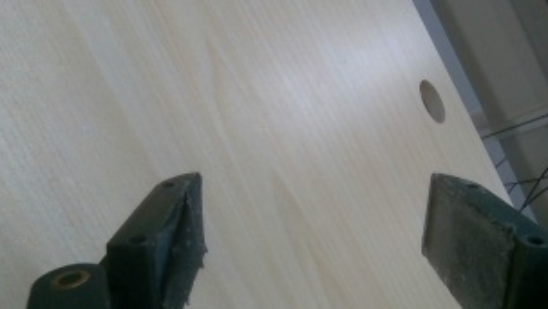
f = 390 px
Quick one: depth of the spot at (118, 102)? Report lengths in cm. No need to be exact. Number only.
18
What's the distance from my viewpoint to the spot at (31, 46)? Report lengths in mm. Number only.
163
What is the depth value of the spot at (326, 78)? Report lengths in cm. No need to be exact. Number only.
30
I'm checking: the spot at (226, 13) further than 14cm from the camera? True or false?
True.
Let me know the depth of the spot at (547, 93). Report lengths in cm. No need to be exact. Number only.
151
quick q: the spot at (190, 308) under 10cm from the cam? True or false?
False.
